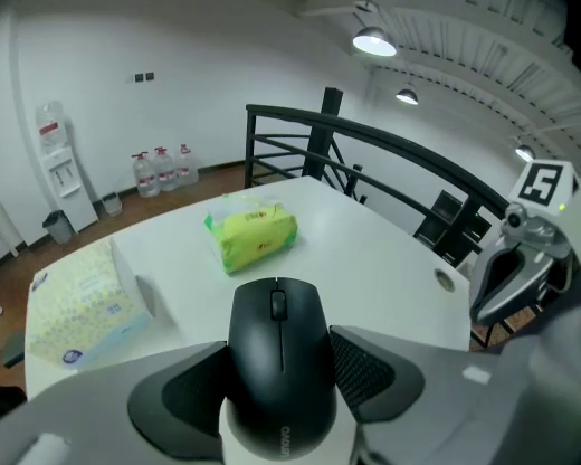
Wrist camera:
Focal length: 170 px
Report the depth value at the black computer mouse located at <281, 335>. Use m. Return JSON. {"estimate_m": 0.089}
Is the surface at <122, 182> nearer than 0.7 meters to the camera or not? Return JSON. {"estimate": false}
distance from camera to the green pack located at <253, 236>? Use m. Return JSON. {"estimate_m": 0.229}
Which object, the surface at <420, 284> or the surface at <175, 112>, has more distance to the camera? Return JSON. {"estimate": "surface at <175, 112>"}
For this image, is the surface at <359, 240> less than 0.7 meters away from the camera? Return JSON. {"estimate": true}
